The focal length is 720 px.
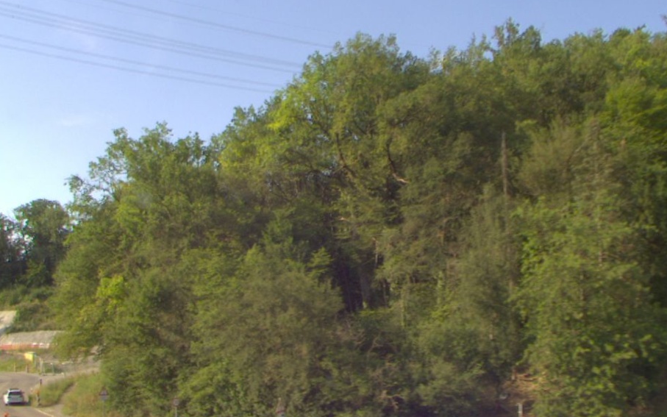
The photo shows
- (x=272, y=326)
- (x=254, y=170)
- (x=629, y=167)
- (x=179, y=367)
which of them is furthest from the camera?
(x=254, y=170)

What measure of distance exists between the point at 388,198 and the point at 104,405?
27540 mm

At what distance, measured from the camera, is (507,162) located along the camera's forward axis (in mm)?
43947

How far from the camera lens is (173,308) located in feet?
158

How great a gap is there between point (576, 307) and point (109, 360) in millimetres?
46037

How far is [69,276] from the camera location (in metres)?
68.6

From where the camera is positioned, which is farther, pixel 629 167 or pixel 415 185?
pixel 415 185

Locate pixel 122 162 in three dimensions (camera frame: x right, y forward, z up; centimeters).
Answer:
(-1910, 6560, 388)

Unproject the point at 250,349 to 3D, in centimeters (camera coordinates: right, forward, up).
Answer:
(-479, 4036, -769)

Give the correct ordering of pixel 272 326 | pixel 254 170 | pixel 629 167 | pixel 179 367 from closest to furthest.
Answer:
pixel 272 326, pixel 629 167, pixel 179 367, pixel 254 170

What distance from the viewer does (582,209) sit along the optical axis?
126 feet

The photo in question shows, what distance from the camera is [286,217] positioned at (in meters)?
58.0

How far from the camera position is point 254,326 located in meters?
37.3

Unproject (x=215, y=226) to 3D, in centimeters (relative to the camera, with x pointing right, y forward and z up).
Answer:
(-975, 5886, -141)

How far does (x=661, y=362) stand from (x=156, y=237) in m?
40.8

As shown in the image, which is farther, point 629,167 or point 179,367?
point 179,367

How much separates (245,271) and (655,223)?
945 inches

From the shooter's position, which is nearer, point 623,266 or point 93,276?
point 623,266

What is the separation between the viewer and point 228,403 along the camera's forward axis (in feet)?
140

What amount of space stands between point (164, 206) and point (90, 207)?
531 inches

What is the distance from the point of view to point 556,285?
34881mm

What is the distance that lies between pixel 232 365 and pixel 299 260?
37.5 feet

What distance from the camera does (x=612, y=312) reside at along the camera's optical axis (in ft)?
112
